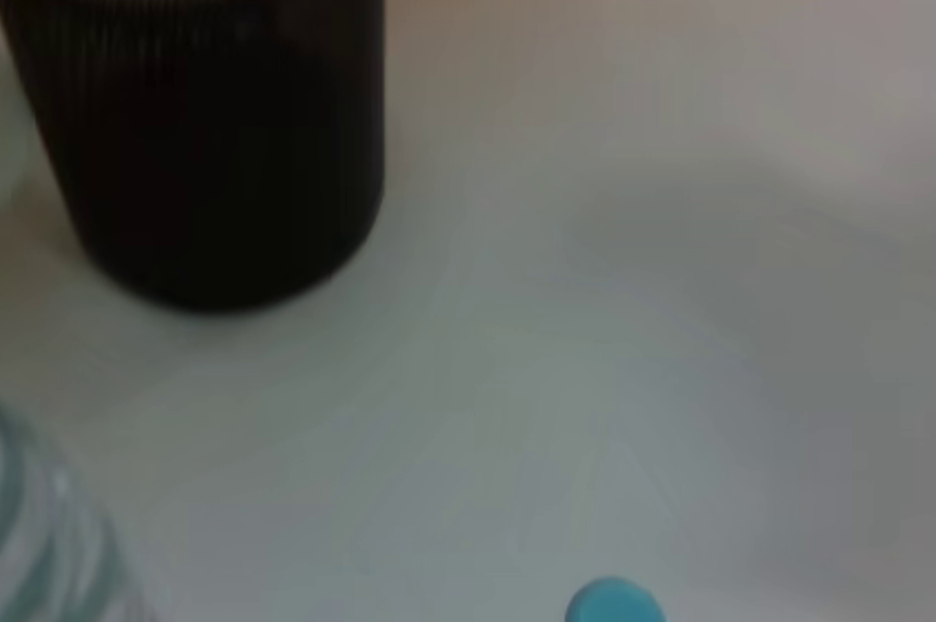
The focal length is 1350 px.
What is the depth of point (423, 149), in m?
0.342
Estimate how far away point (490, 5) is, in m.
0.363
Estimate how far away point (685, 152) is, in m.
0.337
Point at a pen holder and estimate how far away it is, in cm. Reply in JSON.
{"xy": [187, 89], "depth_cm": 25.3}
